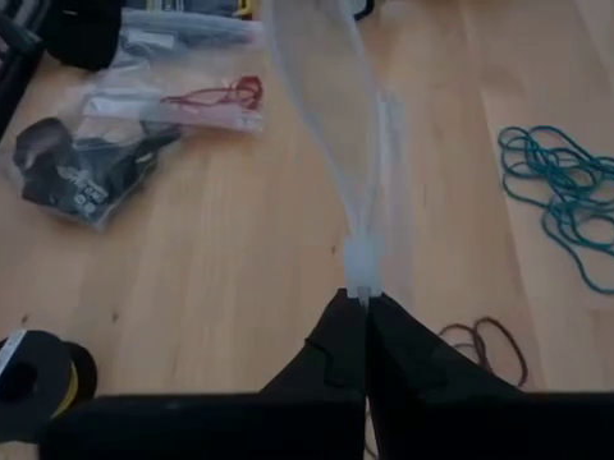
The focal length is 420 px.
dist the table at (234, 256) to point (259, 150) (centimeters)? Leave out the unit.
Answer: 10.8
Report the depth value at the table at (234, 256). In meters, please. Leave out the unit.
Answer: 0.335
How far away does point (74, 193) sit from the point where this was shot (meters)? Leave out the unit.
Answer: 0.337
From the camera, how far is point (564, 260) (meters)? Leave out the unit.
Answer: 0.311
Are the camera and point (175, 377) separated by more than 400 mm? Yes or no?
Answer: no
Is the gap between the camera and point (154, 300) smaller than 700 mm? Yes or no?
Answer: yes
